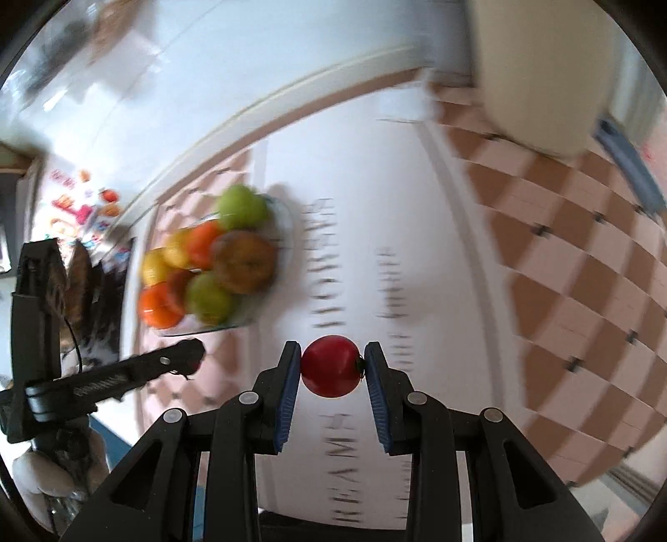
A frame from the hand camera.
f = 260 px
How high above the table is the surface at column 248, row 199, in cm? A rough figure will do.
6 centimeters
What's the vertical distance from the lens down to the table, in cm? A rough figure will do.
22 centimeters
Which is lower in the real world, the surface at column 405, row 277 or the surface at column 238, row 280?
The surface at column 405, row 277
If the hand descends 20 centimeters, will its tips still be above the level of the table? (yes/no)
No
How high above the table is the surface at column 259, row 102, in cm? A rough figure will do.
4 centimeters
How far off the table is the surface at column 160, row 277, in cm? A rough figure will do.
5 centimeters
